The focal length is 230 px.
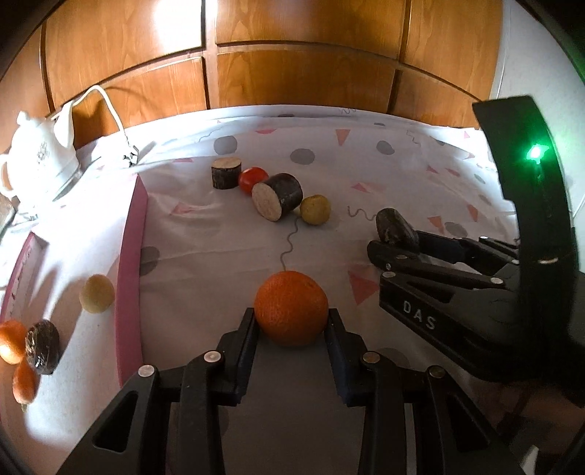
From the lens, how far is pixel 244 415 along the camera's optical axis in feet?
0.30

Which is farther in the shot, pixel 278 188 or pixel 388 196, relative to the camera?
pixel 388 196

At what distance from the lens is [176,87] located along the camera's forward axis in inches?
11.40

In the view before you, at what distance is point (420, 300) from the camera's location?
0.264ft

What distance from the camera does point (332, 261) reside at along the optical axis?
6.38 inches

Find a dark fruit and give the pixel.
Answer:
(41,347)

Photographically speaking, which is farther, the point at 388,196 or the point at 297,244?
the point at 388,196

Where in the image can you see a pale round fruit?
[97,293]

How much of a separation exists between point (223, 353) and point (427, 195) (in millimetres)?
278

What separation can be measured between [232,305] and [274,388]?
0.186 ft

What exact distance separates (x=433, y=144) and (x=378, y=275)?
31.9 centimetres

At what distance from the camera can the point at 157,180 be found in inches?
8.45

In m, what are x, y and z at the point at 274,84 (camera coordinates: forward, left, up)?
(0.333, 0.030, 0.319)

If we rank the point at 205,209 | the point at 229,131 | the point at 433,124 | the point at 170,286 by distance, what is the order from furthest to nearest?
the point at 433,124
the point at 229,131
the point at 205,209
the point at 170,286

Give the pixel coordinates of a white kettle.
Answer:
(40, 153)

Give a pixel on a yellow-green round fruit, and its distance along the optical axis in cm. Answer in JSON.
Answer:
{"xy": [316, 209], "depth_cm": 17.6}

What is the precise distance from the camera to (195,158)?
0.24m

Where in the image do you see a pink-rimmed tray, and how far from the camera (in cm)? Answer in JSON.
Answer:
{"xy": [129, 263], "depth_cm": 12.2}

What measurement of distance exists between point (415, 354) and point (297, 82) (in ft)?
1.49

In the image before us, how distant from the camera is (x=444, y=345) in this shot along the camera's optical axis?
0.225ft

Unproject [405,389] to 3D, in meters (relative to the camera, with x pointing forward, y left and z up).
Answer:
(0.061, -0.040, -0.048)

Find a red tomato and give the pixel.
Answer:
[252, 179]

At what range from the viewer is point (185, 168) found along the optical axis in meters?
0.23
